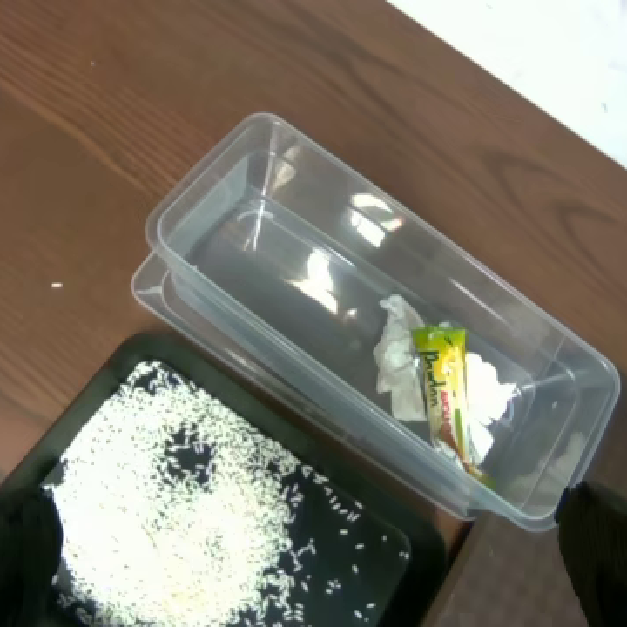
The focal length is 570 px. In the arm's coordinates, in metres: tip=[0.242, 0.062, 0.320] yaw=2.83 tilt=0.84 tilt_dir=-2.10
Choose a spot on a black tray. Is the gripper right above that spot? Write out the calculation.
Black tray: pixel (399, 582)
Where the gripper would land: (192, 524)
Offset right in the image ≈ 0.151 m
Offset up in the image ≈ -0.039 m
Image right, in the arm's axes = (cos(yaw), sin(yaw)) = (cos(2.83), sin(2.83)) = (-0.952, 0.307)
Image up, in the arm's axes = (-sin(yaw), cos(yaw)) = (-0.307, -0.952)
Move = offset right × image right + offset up × image up = 0.151 × (-0.952, 0.307) + (-0.039) × (-0.307, -0.952) = (-0.132, 0.083) m
Goal = tip + move = (0.242, 0.062) + (-0.132, 0.083) = (0.110, 0.145) m
Distance to move = √((-0.132)² + 0.083²) = 0.156 m
Lined up (within 0.02 m)? 0.156 ≥ 0.02, so no
